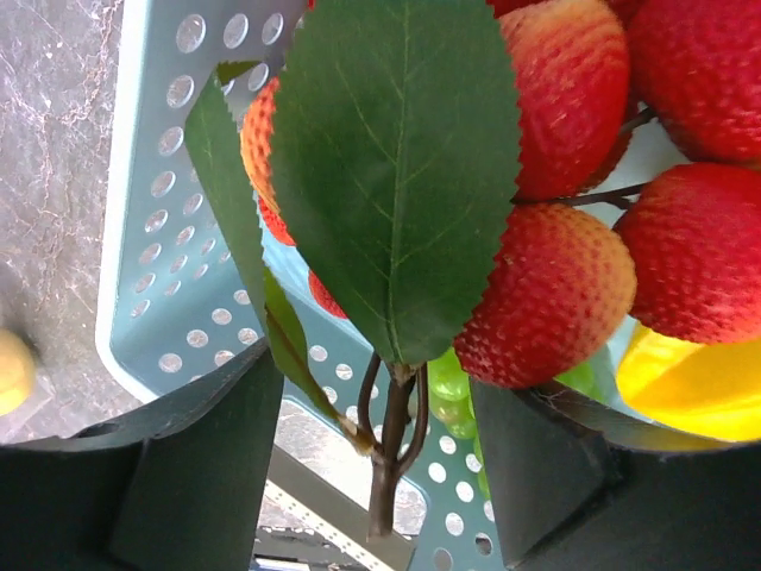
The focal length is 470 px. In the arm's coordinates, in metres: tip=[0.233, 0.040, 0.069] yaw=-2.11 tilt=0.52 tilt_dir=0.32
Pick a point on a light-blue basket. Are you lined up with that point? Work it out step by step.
Light-blue basket: at (175, 314)
Where the gripper would land: (430, 260)
Gap right in the image ≈ -0.091 m
Gap up in the image ≈ -0.018 m
Image right, in the arm's axes = (cos(yaw), sin(yaw)) = (cos(-2.11), sin(-2.11)) = (-0.513, -0.858)
Image up, in the arm's axes = (-sin(yaw), cos(yaw)) = (0.858, -0.513)
Move = gap right × image right + gap up × image up = -0.091 × (-0.513, -0.858) + (-0.018) × (0.858, -0.513) = (0.031, 0.087) m
New position = tip + move = (0.233, 0.040) + (0.031, 0.087) = (0.264, 0.127) m
Distance to move = √(0.031² + 0.087²) = 0.092 m
Lined up (within 0.02 m)? 0.092 ≥ 0.02, so no
